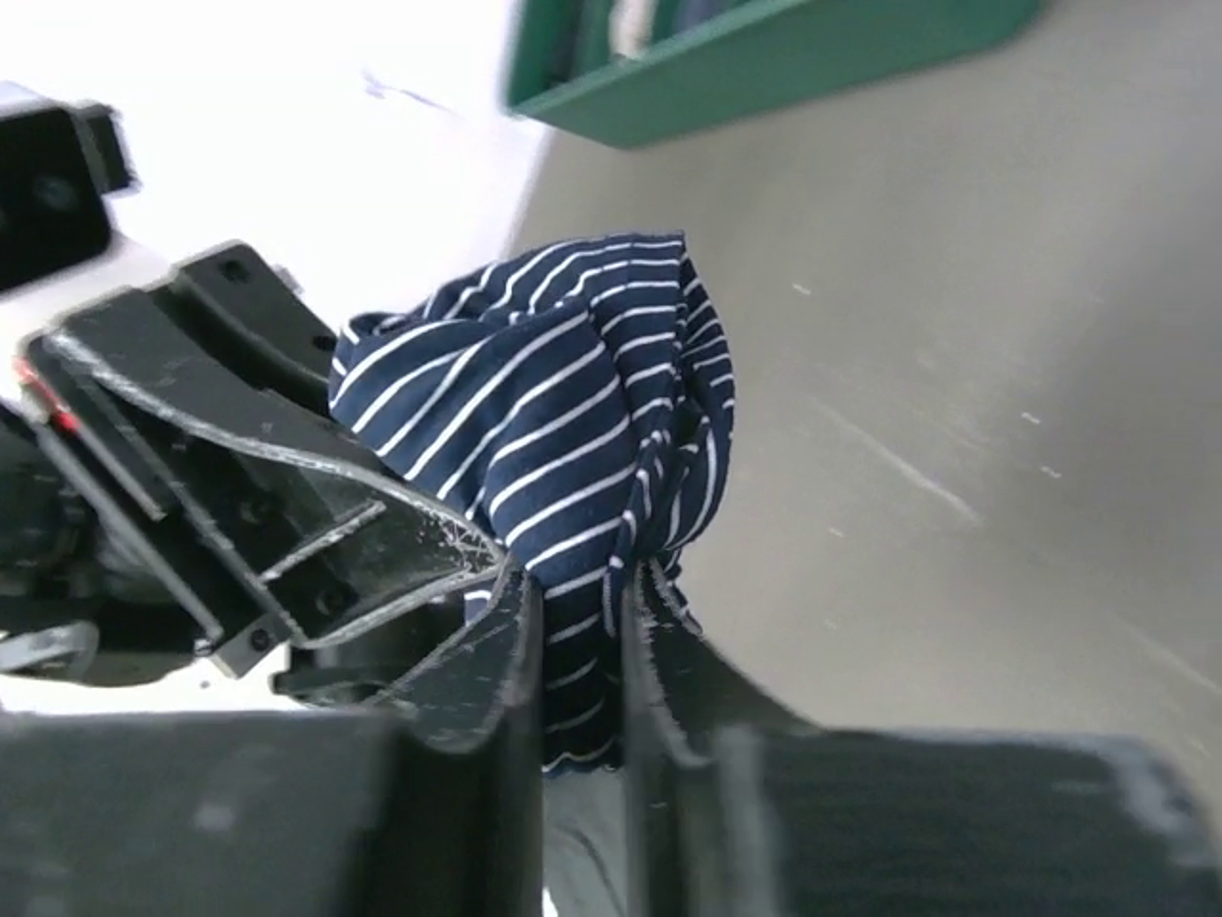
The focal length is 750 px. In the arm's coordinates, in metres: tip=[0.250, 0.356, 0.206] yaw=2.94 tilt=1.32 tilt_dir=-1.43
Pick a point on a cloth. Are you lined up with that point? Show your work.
Cloth: pixel (554, 396)
Going straight down, the gripper lands at: (1023, 614)
Error right in the picture ≈ 0.020 m (measured in the arm's xy plane; from this camera angle, the point appears left of the landing spot)
Error up in the picture ≈ 0.024 m
Picture right, in the arm's axes = (cos(yaw), sin(yaw)) = (cos(2.94), sin(2.94)) = (-0.980, 0.200)
Picture up, in the arm's axes = (-sin(yaw), cos(yaw)) = (-0.200, -0.980)
Move = error right × picture right + error up × picture up = 0.020 × (-0.980, 0.200) + 0.024 × (-0.200, -0.980) = (-0.024, -0.020) m
Target = tip + move = (0.250, 0.356) + (-0.024, -0.020) = (0.226, 0.336) m
Distance to move = √((-0.024)² + (-0.020)²) = 0.031 m
Lined up (within 0.02 m)? 0.031 ≥ 0.02, so no
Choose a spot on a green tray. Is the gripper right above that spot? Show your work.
Green tray: pixel (770, 56)
Going straight down, the gripper lands at: (1023, 614)
Error right in the picture ≈ -0.049 m
Error up in the picture ≈ 0.244 m
Picture right, in the arm's axes = (cos(yaw), sin(yaw)) = (cos(2.94), sin(2.94)) = (-0.980, 0.200)
Picture up, in the arm's axes = (-sin(yaw), cos(yaw)) = (-0.200, -0.980)
Move = error right × picture right + error up × picture up = -0.049 × (-0.980, 0.200) + 0.244 × (-0.200, -0.980) = (-0.001, -0.249) m
Target = tip + move = (0.250, 0.356) + (-0.001, -0.249) = (0.249, 0.107) m
Distance to move = √((-0.001)² + (-0.249)²) = 0.249 m
Lined up (within 0.02 m)? 0.249 ≥ 0.02, so no
